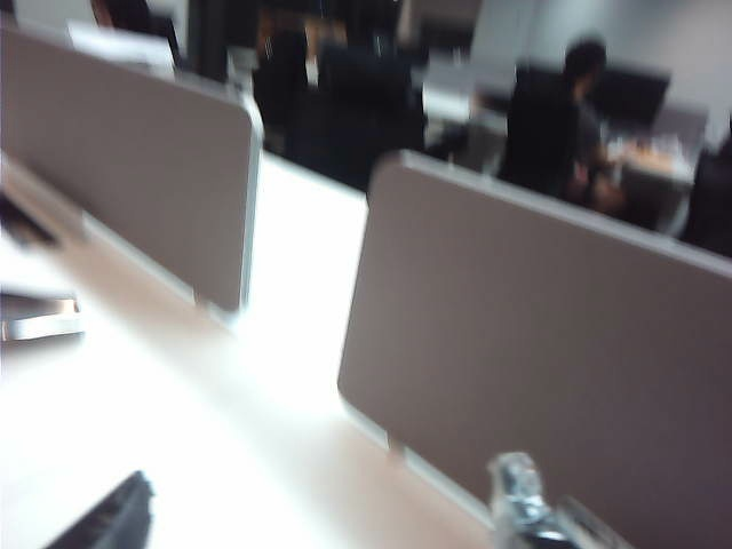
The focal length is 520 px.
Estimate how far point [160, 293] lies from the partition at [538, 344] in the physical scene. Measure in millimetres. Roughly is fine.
Around 634 mm, point to point.
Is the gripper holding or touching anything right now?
No, it doesn't appear to be holding or touching anything.
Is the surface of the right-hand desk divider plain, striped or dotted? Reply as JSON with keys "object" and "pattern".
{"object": "right-hand desk divider", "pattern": "plain"}
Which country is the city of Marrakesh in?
Morocco
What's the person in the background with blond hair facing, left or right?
Hair is dark, not blond; facing right.
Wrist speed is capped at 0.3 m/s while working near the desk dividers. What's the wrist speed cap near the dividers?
0.3 m/s
